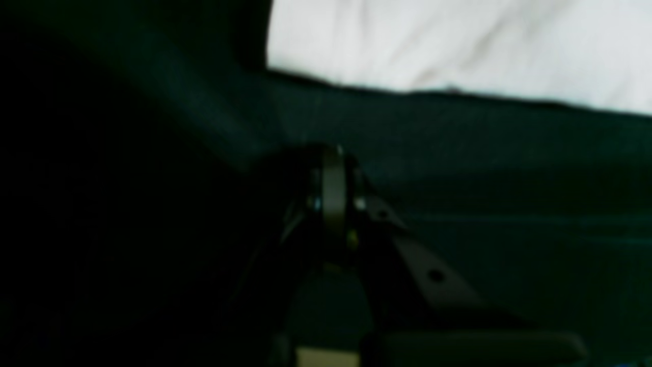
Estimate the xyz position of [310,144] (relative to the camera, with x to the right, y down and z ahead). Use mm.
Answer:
(-10, -20, 133)

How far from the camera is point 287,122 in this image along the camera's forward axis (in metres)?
0.129

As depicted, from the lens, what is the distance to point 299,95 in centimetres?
12.5

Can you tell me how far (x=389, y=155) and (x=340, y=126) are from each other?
2.8 centimetres

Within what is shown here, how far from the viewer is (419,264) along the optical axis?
0.067 meters

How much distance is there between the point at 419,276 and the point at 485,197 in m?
0.099

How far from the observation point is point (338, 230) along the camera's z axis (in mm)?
99

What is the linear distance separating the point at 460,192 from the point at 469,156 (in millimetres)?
19

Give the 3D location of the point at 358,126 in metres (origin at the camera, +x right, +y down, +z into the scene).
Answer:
(0.013, -0.028, 0.130)

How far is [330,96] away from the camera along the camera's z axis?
0.125 meters

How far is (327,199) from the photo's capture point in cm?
9.8

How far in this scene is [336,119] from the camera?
0.129 meters

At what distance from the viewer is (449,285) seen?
0.062 meters

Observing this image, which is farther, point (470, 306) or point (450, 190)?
point (450, 190)

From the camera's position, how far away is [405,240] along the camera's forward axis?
76 mm

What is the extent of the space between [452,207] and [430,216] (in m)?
0.012

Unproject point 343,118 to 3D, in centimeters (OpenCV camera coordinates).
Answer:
(0.6, -3.2, 12.9)

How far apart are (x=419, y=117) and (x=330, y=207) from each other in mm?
66

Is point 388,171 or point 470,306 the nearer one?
point 470,306

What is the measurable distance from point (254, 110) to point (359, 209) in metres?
0.069
